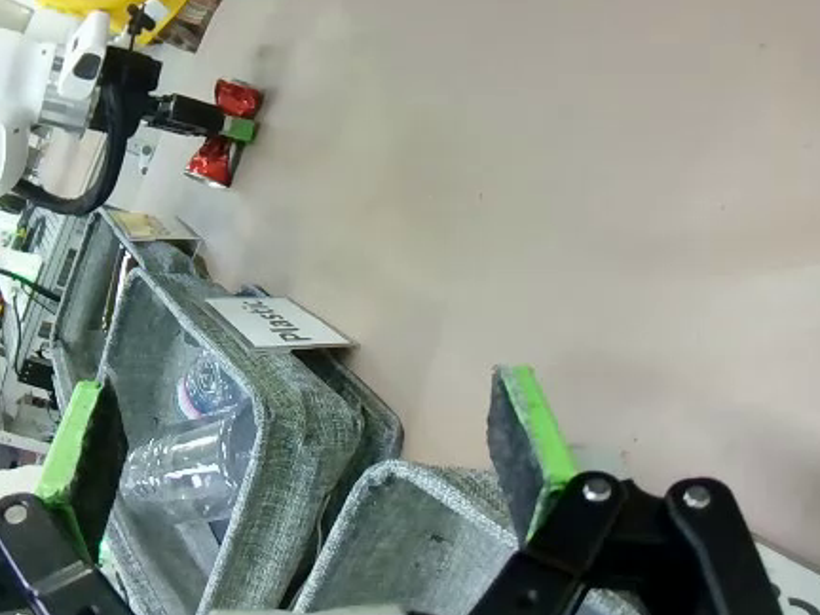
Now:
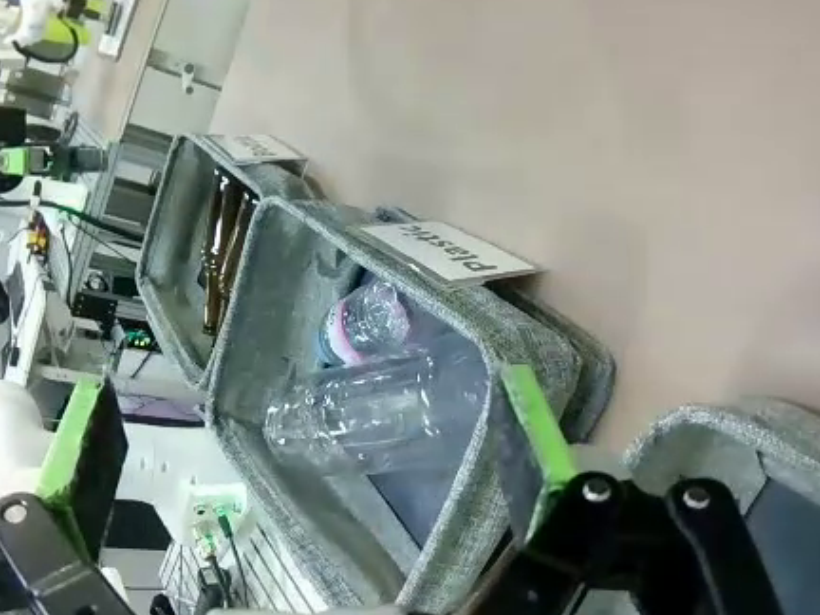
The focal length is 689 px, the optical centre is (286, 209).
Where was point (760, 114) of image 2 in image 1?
[543, 202]
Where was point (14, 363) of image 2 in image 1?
out of view
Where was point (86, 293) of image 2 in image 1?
[34, 360]
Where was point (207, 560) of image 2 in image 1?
hidden
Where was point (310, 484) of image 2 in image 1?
[160, 530]
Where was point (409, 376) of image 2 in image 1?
[216, 432]
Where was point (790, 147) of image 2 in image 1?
[566, 232]
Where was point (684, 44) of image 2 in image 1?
[490, 139]
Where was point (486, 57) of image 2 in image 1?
[339, 151]
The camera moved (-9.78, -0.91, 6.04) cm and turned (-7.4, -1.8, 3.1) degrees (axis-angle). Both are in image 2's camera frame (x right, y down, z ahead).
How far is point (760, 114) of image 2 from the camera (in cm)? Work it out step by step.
Match in image 1: (543, 202)
Lens distortion: too large to triangulate
Depth by eye ≈ 30.9 cm
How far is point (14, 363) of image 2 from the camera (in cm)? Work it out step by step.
Match in image 1: out of view, so can't triangulate
Depth by eye ≈ 234.3 cm
